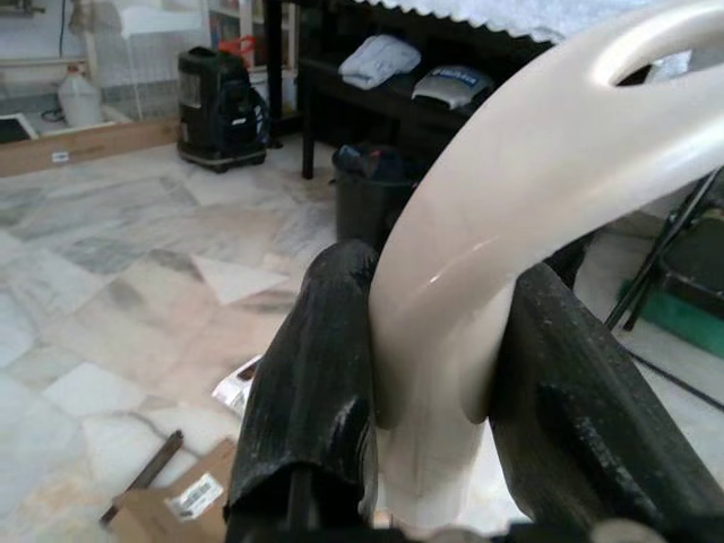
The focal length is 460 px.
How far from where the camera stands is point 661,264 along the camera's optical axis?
86.4 centimetres

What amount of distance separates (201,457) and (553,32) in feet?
4.079

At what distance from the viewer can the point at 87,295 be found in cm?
112.5

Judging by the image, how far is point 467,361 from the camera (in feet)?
0.211

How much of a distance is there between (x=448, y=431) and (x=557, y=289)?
2.9cm

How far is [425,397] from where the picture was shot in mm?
69

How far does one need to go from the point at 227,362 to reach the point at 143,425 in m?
0.204

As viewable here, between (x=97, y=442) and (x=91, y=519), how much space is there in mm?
135

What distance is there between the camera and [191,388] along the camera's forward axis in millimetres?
941

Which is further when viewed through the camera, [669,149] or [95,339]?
[95,339]

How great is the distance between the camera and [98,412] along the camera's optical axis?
88.0 cm

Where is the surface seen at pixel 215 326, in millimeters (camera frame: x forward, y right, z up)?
(1086, -344, -149)

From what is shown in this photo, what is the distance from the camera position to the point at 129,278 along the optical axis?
1194mm

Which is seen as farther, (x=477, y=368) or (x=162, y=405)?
(x=162, y=405)

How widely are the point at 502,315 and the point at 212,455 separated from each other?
0.882 meters

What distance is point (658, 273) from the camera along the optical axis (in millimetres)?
860

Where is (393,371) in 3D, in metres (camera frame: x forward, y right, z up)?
(0.068, 0.005, -0.016)

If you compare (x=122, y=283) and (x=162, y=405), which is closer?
(x=162, y=405)

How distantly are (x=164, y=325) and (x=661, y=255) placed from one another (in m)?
1.071

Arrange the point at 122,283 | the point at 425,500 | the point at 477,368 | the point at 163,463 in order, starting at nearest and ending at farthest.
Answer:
the point at 477,368
the point at 425,500
the point at 163,463
the point at 122,283

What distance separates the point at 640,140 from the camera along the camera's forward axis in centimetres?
7.6

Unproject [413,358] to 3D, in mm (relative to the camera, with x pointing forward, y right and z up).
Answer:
(64, 7, -13)

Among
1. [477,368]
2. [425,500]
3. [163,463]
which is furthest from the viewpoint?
[163,463]
